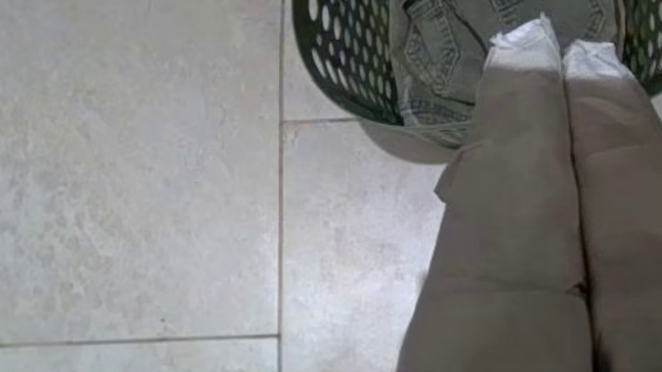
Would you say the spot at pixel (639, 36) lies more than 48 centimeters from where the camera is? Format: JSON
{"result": true}

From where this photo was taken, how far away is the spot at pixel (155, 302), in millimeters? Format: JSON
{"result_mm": 833}

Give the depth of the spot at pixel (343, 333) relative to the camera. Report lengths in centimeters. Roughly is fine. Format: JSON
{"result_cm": 80}

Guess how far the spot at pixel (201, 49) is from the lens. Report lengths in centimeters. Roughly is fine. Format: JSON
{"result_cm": 85}

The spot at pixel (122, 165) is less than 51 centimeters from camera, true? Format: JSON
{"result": false}

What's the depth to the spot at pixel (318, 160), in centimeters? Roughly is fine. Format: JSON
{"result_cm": 82}

